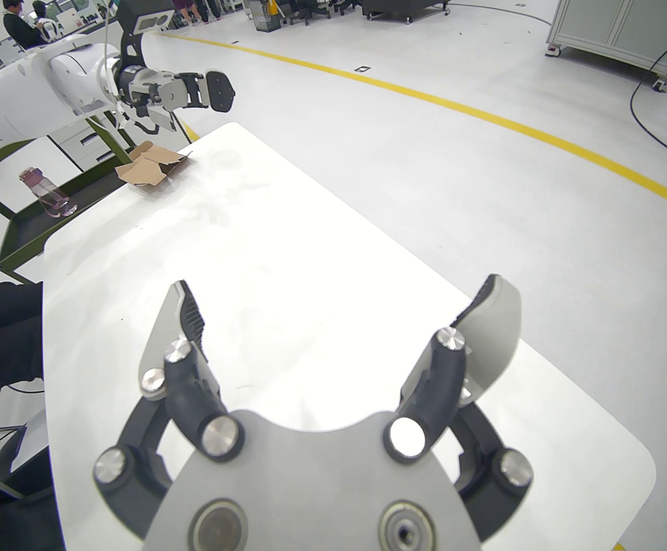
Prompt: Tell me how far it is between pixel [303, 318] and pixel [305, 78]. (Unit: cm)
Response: Roughly 262.8 cm

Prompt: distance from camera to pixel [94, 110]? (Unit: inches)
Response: Roughly 14.6 in

